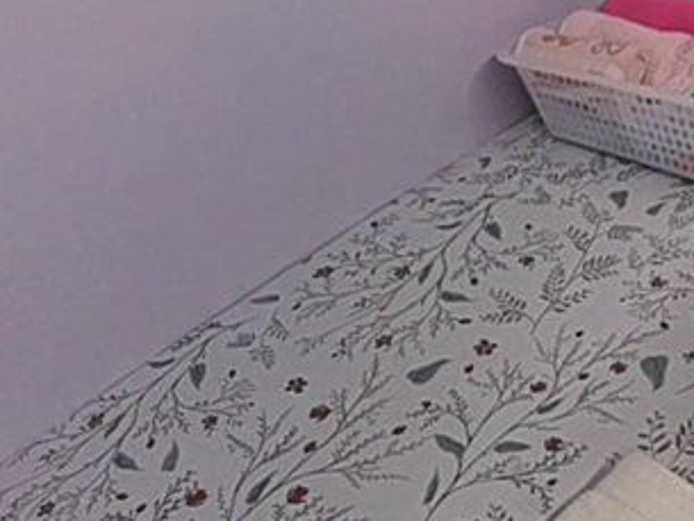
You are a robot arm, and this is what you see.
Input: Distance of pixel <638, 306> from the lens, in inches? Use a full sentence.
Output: Pixel <638, 306> sits 21.2 in from the camera.
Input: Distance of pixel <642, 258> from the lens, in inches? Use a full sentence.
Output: Pixel <642, 258> sits 22.9 in from the camera.
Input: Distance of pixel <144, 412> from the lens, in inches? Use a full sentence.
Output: Pixel <144, 412> sits 23.4 in from the camera.
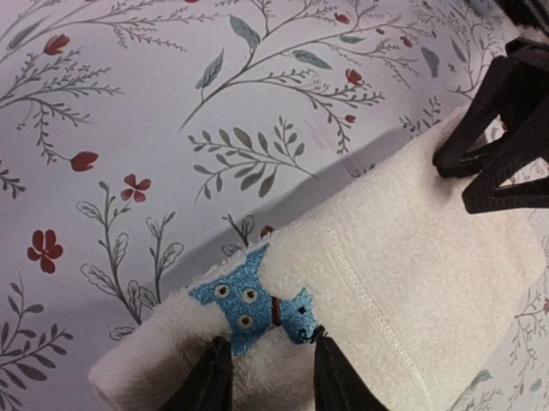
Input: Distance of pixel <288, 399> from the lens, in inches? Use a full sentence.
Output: Pixel <288, 399> sits 3.7 in from the camera.
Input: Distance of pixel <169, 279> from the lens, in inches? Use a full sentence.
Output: Pixel <169, 279> sits 4.0 in from the camera.
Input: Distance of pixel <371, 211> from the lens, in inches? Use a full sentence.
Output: Pixel <371, 211> sits 4.8 in from the camera.
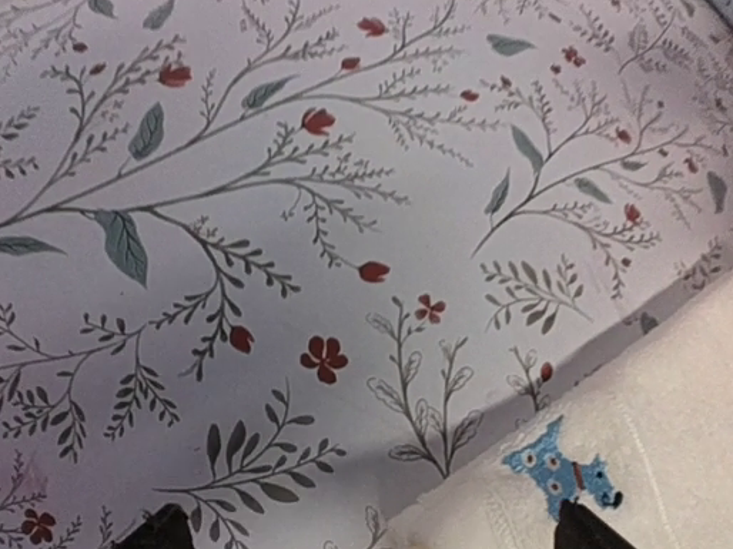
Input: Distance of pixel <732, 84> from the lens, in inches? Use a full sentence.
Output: Pixel <732, 84> sits 12.0 in from the camera.
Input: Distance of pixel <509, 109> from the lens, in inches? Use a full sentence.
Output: Pixel <509, 109> sits 9.2 in from the camera.
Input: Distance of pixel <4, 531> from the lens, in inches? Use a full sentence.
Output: Pixel <4, 531> sits 5.1 in from the camera.
